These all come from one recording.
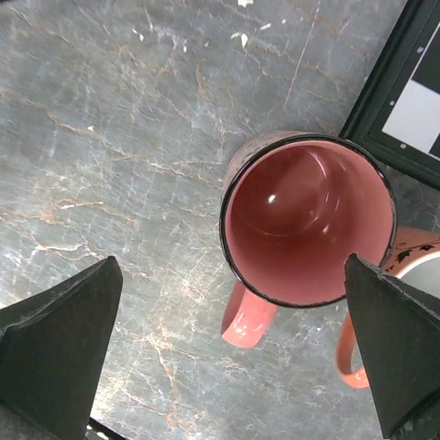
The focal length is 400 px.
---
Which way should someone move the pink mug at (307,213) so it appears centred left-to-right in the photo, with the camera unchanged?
left
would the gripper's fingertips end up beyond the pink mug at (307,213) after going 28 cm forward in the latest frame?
Yes
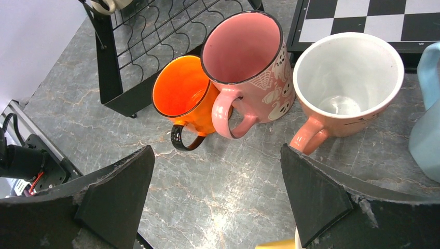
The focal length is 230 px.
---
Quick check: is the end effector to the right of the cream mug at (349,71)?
No
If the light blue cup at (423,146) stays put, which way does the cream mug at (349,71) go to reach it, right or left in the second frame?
right
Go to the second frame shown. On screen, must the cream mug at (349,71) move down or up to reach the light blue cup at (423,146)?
down
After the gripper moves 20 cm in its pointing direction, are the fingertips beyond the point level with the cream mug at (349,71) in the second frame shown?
Yes
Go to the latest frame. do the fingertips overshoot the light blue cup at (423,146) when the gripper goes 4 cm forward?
Yes
